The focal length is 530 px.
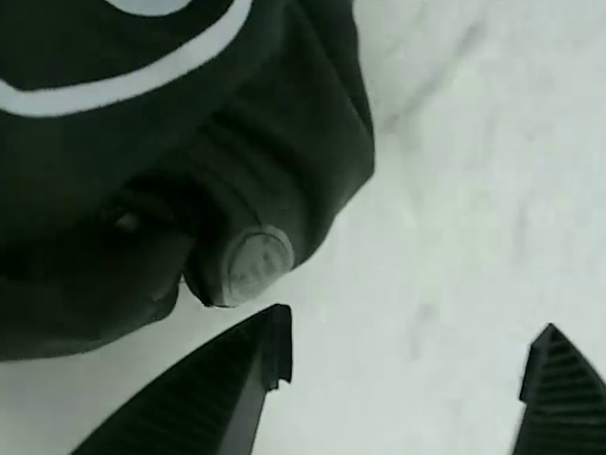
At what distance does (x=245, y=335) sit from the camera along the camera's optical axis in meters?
0.122

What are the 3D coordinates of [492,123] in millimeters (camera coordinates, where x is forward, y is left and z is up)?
(175, -62, 34)

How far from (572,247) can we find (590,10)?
7.7 cm

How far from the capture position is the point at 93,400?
0.630ft

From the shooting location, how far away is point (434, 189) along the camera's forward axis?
0.178 metres

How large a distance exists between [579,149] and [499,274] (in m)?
0.049

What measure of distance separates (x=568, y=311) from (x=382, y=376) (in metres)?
0.070

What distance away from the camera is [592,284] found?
0.183m

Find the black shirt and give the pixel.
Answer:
(108, 118)

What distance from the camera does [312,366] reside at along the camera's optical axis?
0.620 feet

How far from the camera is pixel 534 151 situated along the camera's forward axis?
0.176 meters

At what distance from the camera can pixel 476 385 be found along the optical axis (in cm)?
18.9

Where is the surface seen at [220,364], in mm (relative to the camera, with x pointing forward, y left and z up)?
(110, 17, -28)

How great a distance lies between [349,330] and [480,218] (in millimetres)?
60

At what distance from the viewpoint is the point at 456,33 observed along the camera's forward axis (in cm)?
17.1

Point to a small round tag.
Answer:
[254, 261]
